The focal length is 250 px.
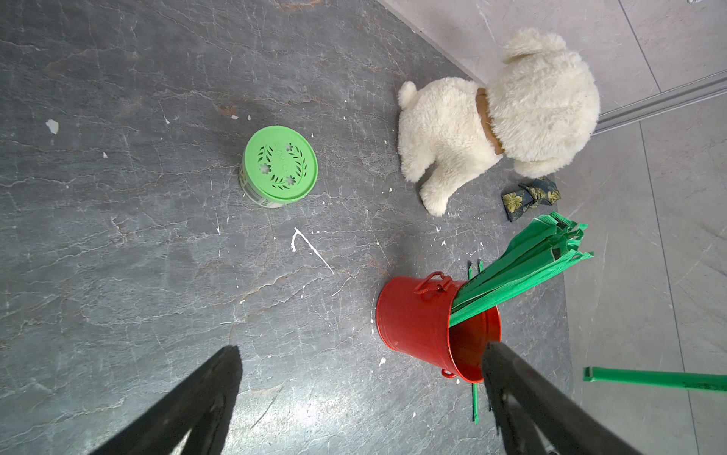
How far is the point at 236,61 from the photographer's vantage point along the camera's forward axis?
0.891 feet

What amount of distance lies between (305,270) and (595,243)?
2.696 ft

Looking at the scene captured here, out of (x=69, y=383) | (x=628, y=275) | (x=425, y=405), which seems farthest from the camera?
(x=628, y=275)

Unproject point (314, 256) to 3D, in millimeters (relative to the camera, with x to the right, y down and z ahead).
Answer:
(-56, 42, 292)

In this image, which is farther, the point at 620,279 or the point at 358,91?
the point at 620,279

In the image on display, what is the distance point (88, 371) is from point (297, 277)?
0.539ft

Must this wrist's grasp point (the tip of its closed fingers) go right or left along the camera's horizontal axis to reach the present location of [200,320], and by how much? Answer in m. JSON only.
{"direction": "left", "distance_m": 0.144}

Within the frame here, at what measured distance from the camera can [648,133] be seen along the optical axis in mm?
653

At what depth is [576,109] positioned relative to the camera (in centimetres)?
26.1

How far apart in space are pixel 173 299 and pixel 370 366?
0.736ft

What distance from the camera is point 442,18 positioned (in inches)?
18.53

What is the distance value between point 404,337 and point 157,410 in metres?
0.255

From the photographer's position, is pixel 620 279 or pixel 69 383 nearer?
pixel 69 383

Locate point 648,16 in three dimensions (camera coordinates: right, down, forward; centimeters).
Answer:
(51.4, -33.8, 45.5)

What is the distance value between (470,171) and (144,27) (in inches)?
14.88

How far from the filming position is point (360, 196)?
339 mm

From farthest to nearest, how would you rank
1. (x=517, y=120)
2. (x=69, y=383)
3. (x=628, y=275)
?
(x=628, y=275) → (x=517, y=120) → (x=69, y=383)

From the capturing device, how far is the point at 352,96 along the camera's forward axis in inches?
13.93

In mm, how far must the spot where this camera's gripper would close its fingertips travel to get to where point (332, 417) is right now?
244

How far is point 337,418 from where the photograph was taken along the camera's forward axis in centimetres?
28.3

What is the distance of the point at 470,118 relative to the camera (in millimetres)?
320

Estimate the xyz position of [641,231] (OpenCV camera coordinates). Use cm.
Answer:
(70.2, 3.2, 64.0)

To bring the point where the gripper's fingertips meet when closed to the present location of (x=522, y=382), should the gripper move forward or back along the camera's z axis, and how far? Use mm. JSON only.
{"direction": "back", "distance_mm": 21}

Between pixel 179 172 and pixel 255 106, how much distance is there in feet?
0.329

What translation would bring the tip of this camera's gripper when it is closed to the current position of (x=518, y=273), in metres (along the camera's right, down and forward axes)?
(0.126, -0.008, 0.111)

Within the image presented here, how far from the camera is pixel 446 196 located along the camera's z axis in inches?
15.01

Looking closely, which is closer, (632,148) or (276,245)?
(276,245)
